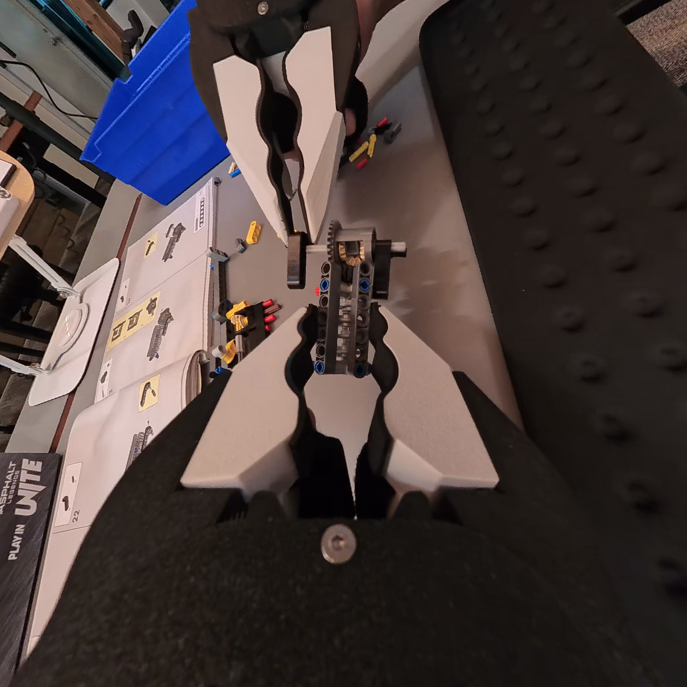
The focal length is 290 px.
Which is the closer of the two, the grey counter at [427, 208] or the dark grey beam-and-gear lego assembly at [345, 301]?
the dark grey beam-and-gear lego assembly

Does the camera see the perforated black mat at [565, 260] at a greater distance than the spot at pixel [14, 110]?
no

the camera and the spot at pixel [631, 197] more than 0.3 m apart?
no

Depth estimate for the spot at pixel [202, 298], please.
29.9 cm

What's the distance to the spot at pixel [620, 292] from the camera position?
11.6 cm

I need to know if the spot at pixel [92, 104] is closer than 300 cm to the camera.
no

